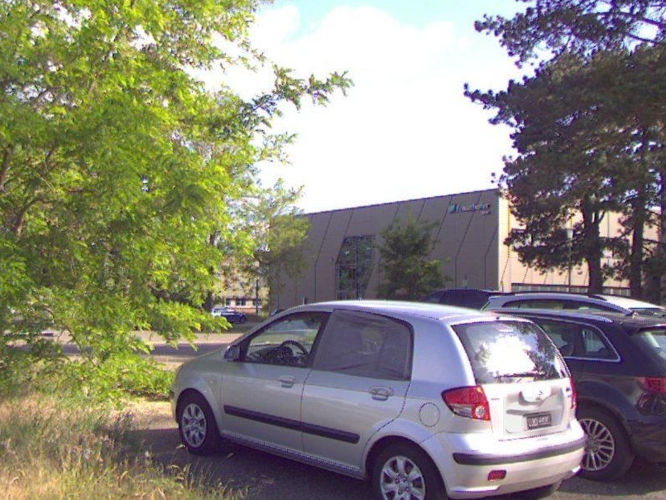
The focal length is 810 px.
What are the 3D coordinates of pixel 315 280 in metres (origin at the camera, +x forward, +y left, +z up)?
(79.15, 1.83, -2.81)

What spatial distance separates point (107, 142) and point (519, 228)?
51.2 metres

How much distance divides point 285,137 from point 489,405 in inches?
291

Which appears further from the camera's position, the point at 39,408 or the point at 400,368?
the point at 39,408

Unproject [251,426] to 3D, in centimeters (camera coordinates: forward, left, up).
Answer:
(687, 69, -145)

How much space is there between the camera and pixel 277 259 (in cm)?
5068

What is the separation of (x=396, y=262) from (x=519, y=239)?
7600mm

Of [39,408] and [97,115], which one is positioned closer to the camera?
[97,115]

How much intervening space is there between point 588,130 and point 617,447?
18947 millimetres

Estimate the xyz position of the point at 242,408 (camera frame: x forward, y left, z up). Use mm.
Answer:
(6964, 780, -1318)

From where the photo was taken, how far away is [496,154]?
30377 millimetres

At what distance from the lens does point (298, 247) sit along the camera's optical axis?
167ft

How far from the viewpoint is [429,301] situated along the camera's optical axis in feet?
21.4

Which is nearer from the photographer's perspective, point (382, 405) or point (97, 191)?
point (382, 405)

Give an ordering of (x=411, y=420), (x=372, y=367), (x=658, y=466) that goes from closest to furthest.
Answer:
(x=411, y=420)
(x=372, y=367)
(x=658, y=466)

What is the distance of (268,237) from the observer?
4826 centimetres

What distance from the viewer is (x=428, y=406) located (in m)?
5.63

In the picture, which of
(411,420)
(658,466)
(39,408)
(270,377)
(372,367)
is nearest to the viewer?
(411,420)

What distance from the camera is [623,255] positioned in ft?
158

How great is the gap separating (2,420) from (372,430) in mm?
3686

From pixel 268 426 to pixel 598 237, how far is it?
43673 millimetres

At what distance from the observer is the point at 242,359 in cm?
712

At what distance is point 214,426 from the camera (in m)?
7.21
